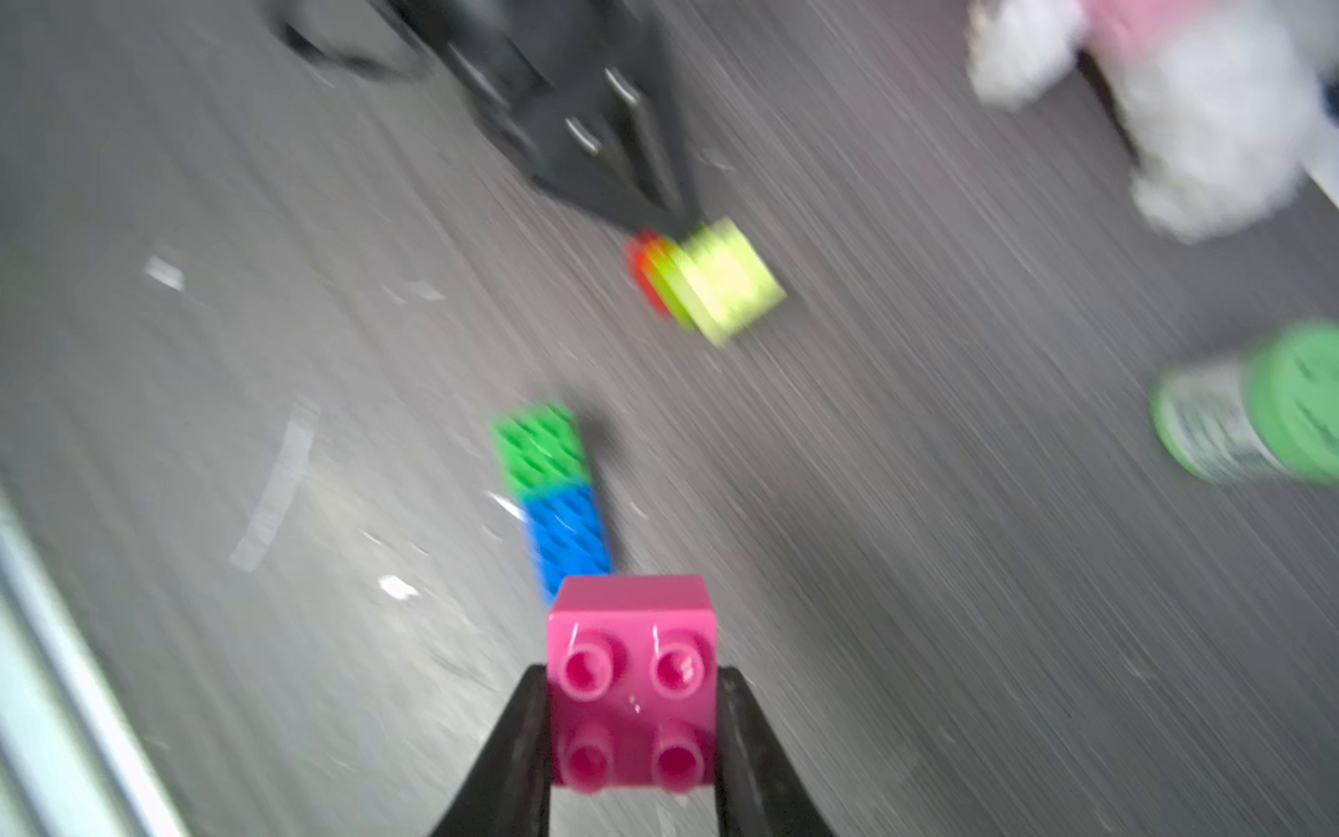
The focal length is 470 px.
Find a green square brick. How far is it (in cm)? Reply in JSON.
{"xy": [537, 440], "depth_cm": 20.3}
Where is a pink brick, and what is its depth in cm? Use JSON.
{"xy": [630, 626], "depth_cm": 8.4}
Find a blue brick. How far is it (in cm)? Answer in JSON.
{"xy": [569, 547], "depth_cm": 20.6}
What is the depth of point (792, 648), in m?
0.229
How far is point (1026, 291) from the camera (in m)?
0.268
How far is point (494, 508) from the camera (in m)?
0.230
